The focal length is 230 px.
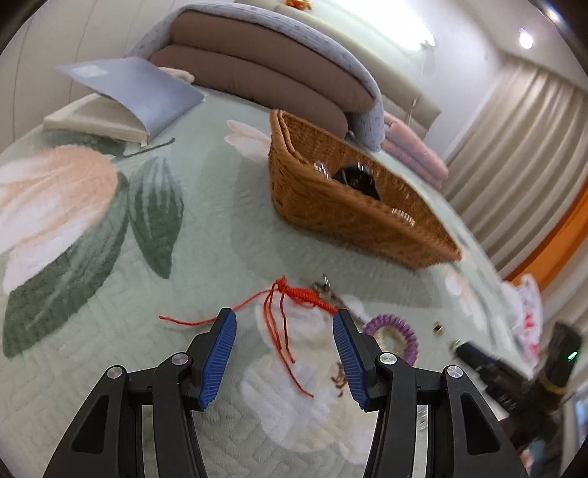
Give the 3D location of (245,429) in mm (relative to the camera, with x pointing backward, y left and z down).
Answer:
(-83, 23, 92)

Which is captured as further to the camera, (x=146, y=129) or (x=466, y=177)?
(x=466, y=177)

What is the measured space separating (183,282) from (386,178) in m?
0.350

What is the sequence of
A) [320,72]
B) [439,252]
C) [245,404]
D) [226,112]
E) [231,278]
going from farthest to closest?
[320,72] → [226,112] → [439,252] → [231,278] → [245,404]

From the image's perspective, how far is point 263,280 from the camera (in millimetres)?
157

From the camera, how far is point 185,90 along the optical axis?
0.319 m

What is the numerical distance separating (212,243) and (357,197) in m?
0.112

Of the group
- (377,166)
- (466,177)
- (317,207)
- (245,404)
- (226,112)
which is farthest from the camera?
(466,177)

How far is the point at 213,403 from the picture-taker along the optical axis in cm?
8.6

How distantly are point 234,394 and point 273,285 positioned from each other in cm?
7.5

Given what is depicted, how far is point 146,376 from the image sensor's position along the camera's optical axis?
6.1cm

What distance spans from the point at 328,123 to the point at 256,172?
1.529 ft

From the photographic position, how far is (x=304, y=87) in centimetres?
55.2

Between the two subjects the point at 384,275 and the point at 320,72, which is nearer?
the point at 384,275

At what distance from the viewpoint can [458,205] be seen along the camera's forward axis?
5.683ft

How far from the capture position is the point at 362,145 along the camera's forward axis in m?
0.808

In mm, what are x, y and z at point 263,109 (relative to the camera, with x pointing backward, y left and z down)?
(-528, 75, -333)

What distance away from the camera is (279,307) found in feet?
0.483

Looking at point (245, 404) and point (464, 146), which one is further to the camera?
point (464, 146)

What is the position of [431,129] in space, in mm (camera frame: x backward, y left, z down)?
(-1836, -1363, -1099)

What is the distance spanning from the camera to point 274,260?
0.176 m

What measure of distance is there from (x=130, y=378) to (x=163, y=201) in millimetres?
136

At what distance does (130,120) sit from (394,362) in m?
0.301
